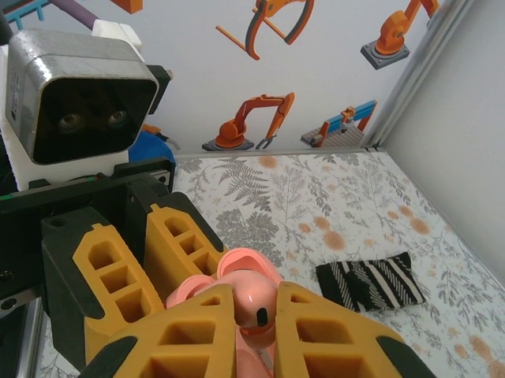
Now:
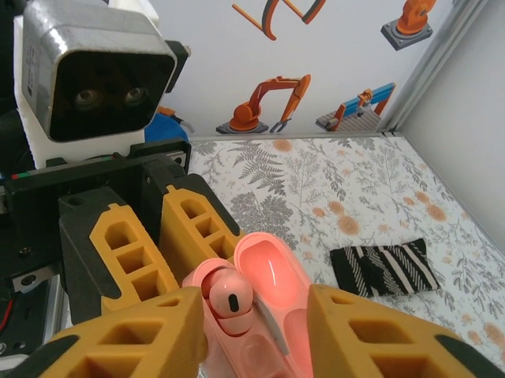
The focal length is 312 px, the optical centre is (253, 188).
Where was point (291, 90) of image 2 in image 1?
[276, 107]
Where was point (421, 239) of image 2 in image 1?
[406, 253]
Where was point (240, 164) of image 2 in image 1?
[225, 181]
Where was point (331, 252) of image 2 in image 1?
[316, 268]
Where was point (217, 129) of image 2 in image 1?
[203, 146]
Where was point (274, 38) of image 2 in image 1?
[258, 58]
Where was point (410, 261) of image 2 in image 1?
[395, 275]
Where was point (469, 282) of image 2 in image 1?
[454, 295]
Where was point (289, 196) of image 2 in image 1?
[275, 212]
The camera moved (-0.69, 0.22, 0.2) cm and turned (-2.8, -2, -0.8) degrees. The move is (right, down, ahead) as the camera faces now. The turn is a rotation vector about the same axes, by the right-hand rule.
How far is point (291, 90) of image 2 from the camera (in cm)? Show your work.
Same point in image 1: (276, 107)
Lens distortion: small
Corrected for the turn = (276, 107) rotated by (2.8, 2, 0.8) degrees = (289, 91)
Parallax in x = 289 - 291 = -2 px, too small to triangulate
Estimated depth: about 67.3 cm
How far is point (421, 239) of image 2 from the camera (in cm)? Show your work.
Same point in image 1: (406, 253)
Lens distortion: small
Corrected for the turn = (406, 253) rotated by (2.8, 2, 0.8) degrees = (417, 240)
Parallax in x = 417 - 421 = -4 px, too small to triangulate
Estimated depth: about 54.0 cm
